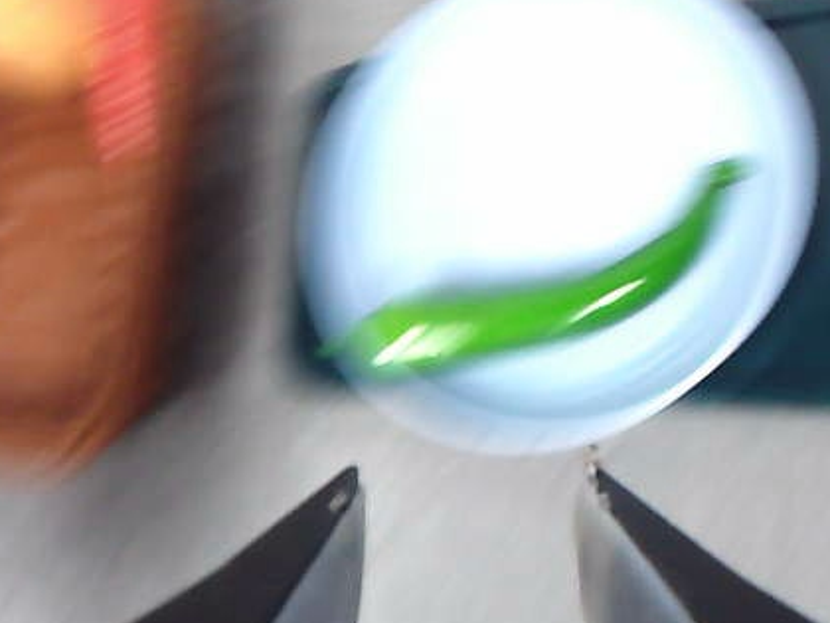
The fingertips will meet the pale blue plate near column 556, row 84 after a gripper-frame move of 1.4 in to the right, 1.1 in up and 10.7 in forward.
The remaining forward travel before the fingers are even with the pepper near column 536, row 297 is 7.9 in.
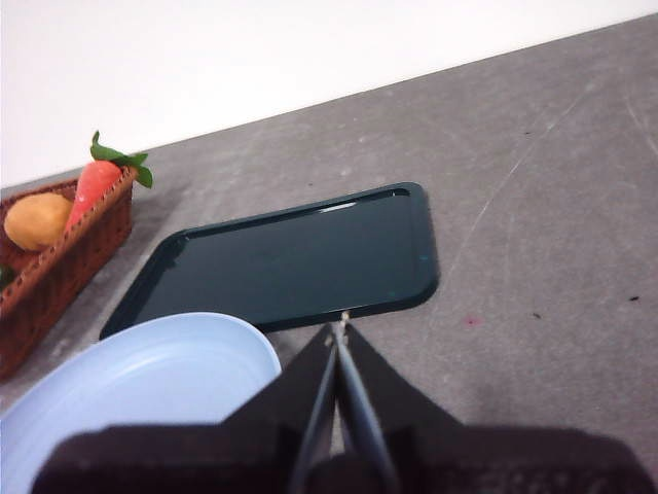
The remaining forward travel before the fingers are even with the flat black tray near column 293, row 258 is 9.6 in.
